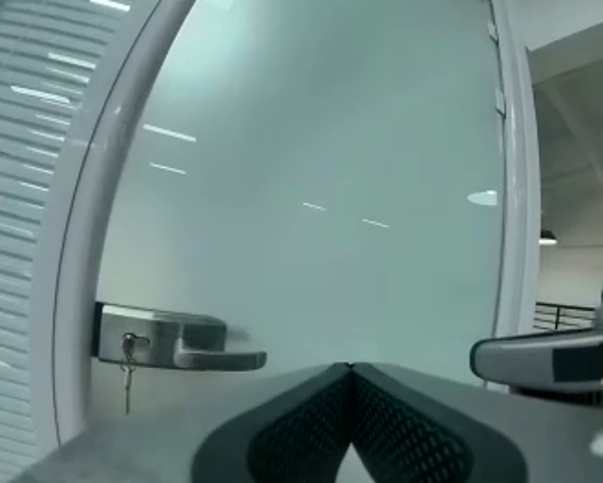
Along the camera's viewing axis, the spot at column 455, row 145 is 60cm out.
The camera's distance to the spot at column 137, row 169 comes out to 33cm.
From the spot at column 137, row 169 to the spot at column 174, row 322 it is 21cm.
